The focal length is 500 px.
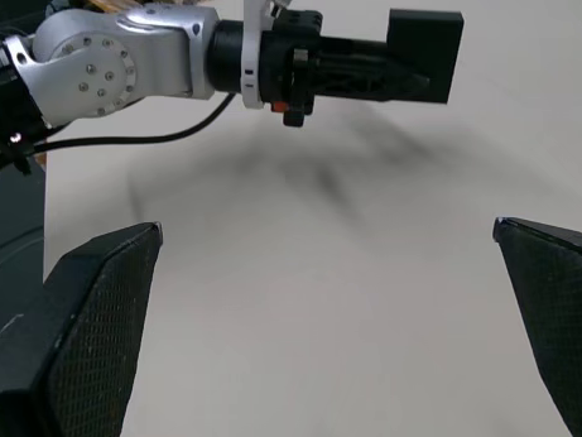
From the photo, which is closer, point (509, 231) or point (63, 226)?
point (509, 231)

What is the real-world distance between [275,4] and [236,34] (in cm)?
3.0

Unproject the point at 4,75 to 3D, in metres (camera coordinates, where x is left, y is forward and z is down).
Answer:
(0.167, 0.280, -0.084)

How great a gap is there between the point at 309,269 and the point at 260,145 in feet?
0.442

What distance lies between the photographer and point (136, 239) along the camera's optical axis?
0.292 ft

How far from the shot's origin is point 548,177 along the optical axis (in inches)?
12.94

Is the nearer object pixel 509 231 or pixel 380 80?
pixel 509 231

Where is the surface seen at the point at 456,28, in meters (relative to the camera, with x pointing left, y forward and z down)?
(-0.093, 0.275, -0.107)

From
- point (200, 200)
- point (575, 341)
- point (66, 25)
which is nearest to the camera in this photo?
point (575, 341)

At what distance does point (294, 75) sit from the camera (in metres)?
0.298

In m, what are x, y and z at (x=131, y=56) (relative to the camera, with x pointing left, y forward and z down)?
(0.097, 0.297, -0.099)

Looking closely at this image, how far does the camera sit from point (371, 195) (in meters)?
0.345

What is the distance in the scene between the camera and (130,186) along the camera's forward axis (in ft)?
1.289

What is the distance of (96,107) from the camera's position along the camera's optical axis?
1.004ft

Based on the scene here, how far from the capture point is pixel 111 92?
0.302 meters

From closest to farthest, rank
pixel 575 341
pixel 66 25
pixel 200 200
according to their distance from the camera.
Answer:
pixel 575 341 < pixel 66 25 < pixel 200 200

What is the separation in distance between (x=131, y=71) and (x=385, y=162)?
0.612 ft

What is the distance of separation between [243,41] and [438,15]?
0.116 meters

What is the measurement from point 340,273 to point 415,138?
13.8 centimetres

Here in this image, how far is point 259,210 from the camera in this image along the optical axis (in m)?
0.353

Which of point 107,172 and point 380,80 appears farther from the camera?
point 107,172

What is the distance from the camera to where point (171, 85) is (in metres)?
0.317

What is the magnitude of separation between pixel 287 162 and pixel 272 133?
0.040 m
